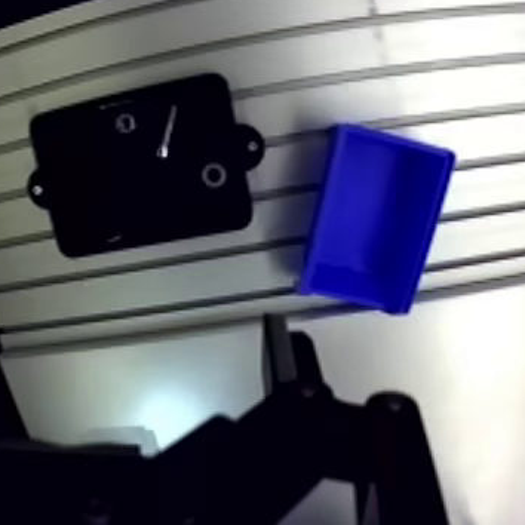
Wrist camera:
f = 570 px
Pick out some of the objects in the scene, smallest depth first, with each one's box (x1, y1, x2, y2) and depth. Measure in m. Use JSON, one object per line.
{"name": "blue plastic bin", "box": [300, 125, 455, 313], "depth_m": 0.534}
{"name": "metal ring", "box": [202, 163, 227, 188], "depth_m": 0.535}

